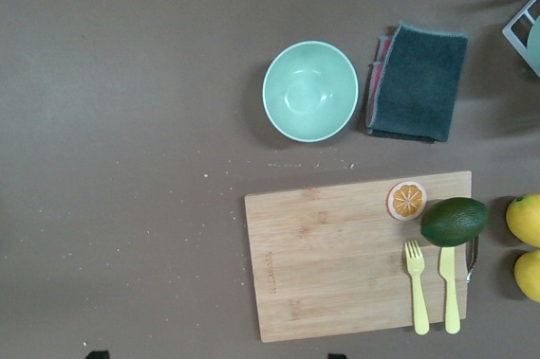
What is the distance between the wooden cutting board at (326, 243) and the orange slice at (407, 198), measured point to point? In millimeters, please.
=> Approx. 132 millimeters
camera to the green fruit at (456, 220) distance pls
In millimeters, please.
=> Approx. 480 millimeters
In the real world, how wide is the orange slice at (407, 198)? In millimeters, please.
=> Approx. 57 millimeters
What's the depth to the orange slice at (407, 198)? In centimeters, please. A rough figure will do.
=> Approx. 53 centimeters
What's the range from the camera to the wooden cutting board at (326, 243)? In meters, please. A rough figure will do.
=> Approx. 0.54 meters
